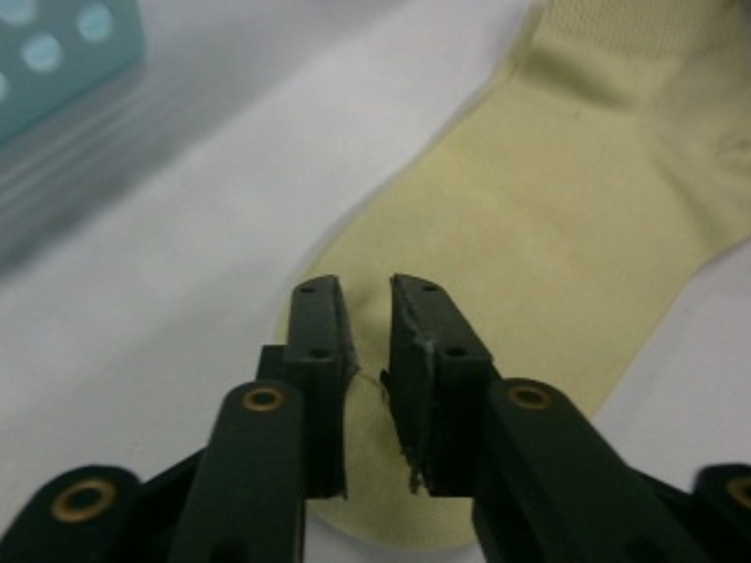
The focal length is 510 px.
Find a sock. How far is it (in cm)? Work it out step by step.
Position in the image: (618, 160)
Edge pixels: (420, 157), (632, 357)
Size in pixels = √((632 − 420)² + (357 − 157)²) = 291 px
Physical size ≈ 8.2 cm
Distance = focal length × physical size ÷ size in pixels = 510 × 8.2 ÷ 291 = 14.4 cm
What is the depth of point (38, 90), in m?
0.13
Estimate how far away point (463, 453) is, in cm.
7.6
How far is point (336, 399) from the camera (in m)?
0.07
